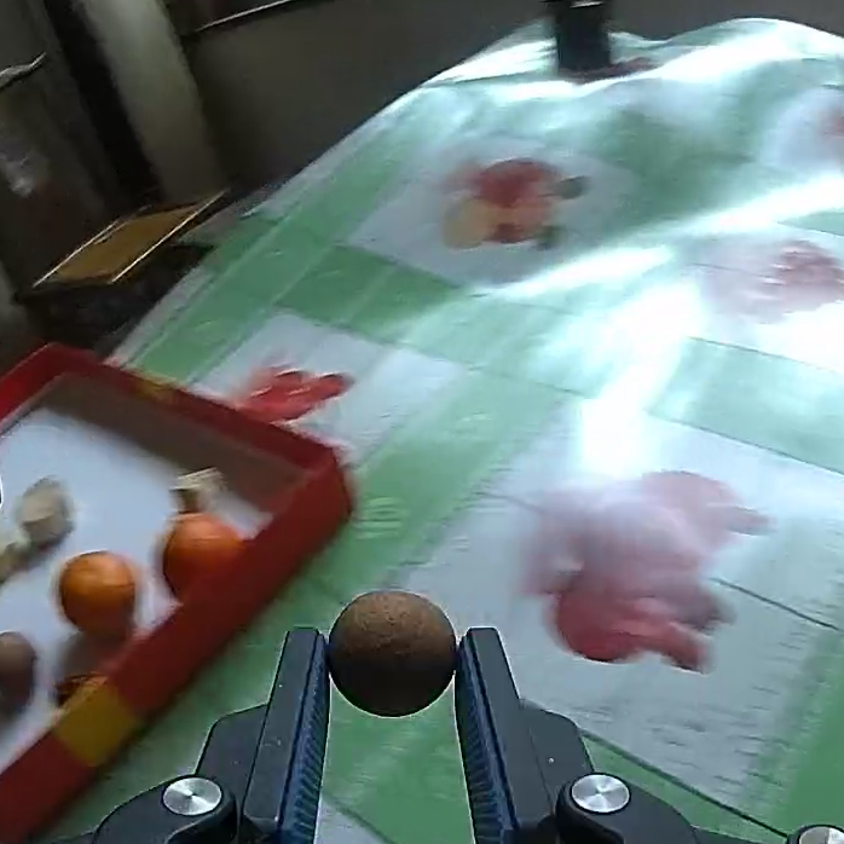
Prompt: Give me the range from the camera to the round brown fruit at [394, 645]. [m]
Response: 0.113

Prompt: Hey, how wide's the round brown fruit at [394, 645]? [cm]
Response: 2.0

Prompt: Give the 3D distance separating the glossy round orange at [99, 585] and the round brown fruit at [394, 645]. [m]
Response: 0.179

